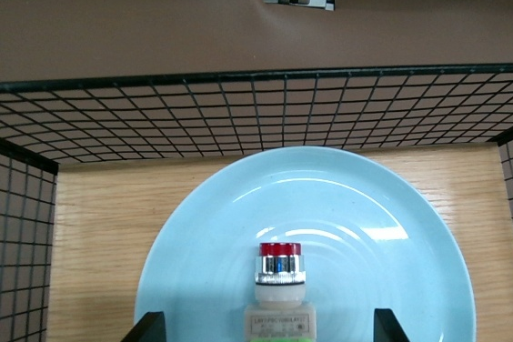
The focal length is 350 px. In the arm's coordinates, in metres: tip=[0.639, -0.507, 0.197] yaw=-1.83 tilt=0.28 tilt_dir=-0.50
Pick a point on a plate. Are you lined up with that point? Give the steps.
Plate: at (378, 246)
Going straight down, the gripper lands at: (271, 313)
Error right in the image ≈ 0.064 m
Error up in the image ≈ 0.032 m
Image right, in the arm's axes = (cos(yaw), sin(yaw)) = (cos(-1.83), sin(-1.83)) = (-0.256, -0.967)
Image up, in the arm's axes = (-sin(yaw), cos(yaw)) = (0.967, -0.256)
Move = error right × image right + error up × image up = 0.064 × (-0.256, -0.967) + 0.032 × (0.967, -0.256) = (0.015, -0.070) m
Goal = tip + move = (0.639, -0.507) + (0.015, -0.070) = (0.654, -0.577) m
Distance to move = √(0.015² + (-0.070)²) = 0.072 m
Lined up (within 0.02 m)? 0.072 ≥ 0.02, so no
